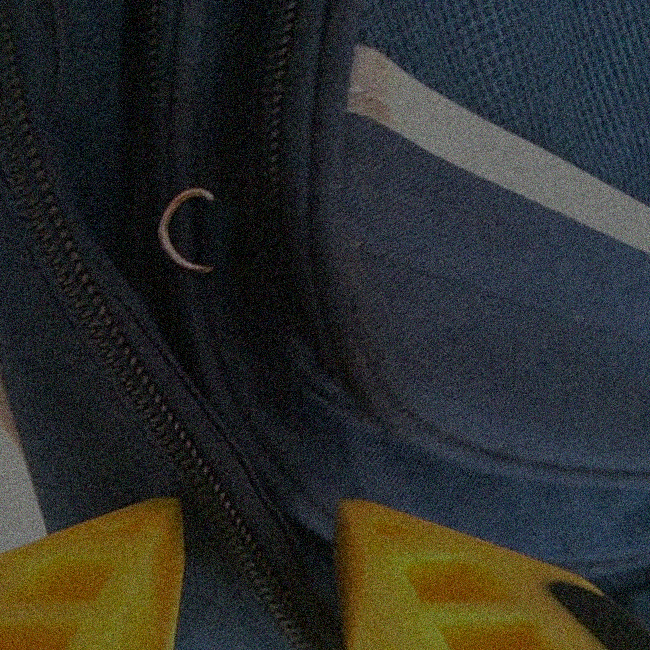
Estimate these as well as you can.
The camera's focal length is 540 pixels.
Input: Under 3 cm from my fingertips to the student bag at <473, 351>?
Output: no
